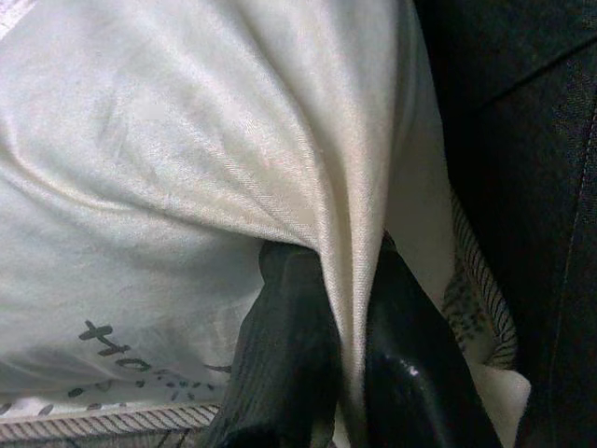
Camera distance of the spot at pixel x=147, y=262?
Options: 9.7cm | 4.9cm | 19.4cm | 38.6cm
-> 9.7cm
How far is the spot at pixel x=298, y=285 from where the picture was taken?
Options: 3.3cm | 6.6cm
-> 6.6cm
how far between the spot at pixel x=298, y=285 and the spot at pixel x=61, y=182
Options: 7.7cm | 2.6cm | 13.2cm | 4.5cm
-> 7.7cm
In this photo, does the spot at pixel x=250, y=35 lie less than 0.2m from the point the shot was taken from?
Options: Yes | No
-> Yes
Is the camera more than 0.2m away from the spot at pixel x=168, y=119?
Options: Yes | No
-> No
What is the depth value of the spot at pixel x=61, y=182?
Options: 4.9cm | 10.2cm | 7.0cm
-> 10.2cm
